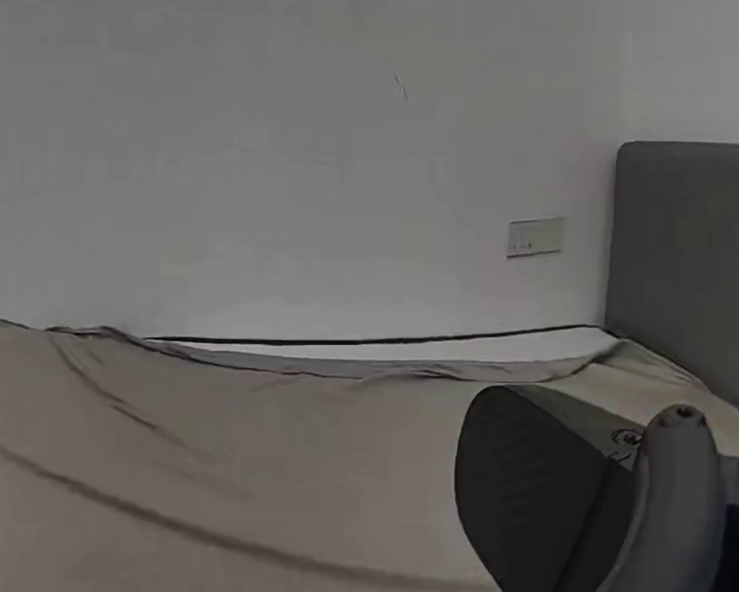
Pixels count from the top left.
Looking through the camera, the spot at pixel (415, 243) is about 115 cm away.
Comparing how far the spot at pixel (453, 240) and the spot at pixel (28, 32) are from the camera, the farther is the spot at pixel (453, 240).
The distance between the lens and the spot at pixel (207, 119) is 97 cm.
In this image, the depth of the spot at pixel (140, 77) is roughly 91 cm.
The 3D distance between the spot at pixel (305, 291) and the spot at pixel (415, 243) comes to 25 cm.
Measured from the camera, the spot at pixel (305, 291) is 114 cm away.
